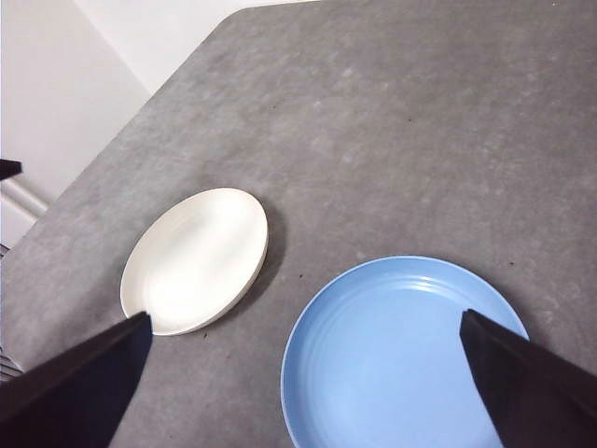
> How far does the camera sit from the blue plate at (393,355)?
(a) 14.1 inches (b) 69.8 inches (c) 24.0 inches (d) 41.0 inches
a
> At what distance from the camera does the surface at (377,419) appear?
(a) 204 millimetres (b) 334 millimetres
b
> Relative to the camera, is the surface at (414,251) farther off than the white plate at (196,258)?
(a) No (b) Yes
a
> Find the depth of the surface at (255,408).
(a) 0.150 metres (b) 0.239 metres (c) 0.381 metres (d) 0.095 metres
c
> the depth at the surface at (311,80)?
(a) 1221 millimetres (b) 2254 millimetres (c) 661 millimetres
c
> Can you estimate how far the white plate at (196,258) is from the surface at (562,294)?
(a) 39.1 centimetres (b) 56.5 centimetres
a
